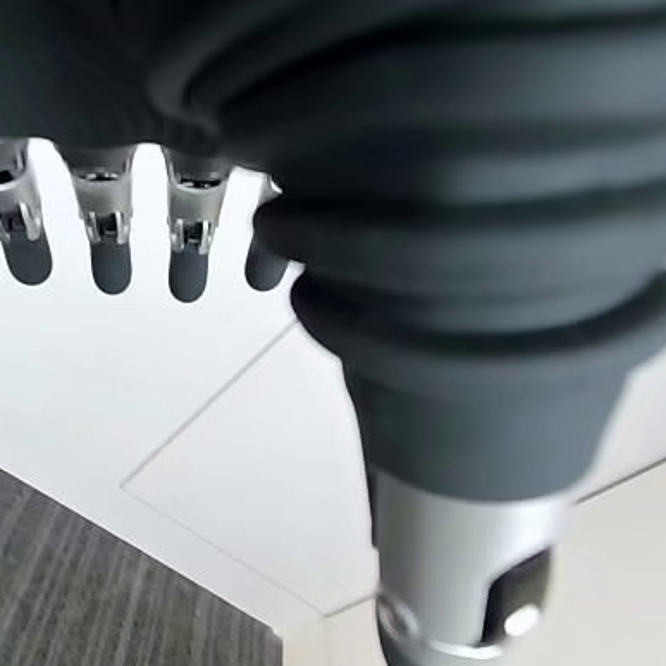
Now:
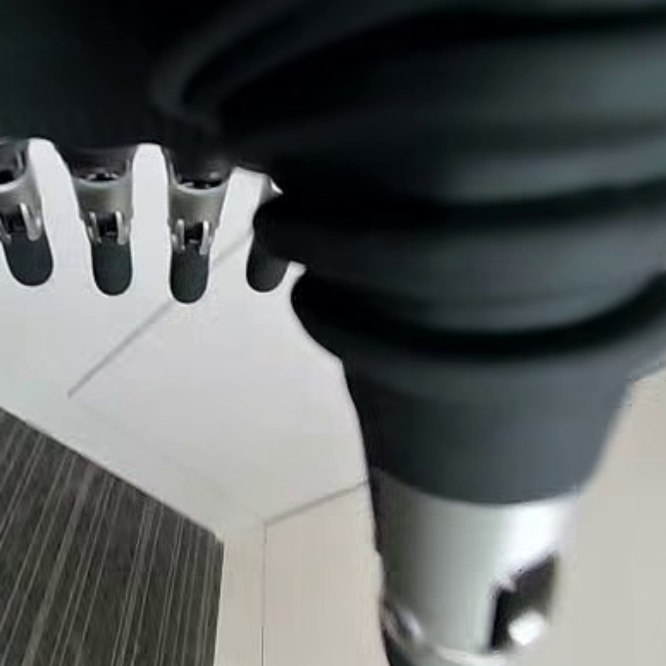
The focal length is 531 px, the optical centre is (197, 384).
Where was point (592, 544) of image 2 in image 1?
out of view
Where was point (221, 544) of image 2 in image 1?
[279, 641]
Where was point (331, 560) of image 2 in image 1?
hidden
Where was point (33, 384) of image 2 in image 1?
[90, 479]
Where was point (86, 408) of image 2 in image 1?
[138, 499]
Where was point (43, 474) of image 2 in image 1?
[98, 568]
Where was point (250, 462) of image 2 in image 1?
[305, 550]
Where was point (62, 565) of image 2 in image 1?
[121, 665]
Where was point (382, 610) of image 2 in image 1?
on the gripper
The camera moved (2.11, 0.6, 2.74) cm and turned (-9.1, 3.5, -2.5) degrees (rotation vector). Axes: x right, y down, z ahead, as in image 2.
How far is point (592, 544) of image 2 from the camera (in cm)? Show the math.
In image 1: out of view, so can't triangulate
Depth by eye ≈ 46.1 cm
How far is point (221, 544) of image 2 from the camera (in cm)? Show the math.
In image 1: (279, 641)
Lens distortion: small
Corrected for the turn = (279, 641) rotated by (9.1, -3.5, 2.5) degrees = (233, 545)
Parallax in x = 233 - 221 = 12 px
Pixels from centre = 233 - 197 = 36 px
Depth = (focal length × move right - pixels from centre × move ahead) / parallax = (531 × 2.11 - 36 × 2.74) / 12 = (1120.41 - 98.64) / 12 = 1021.77 / 12 = 85.1 cm
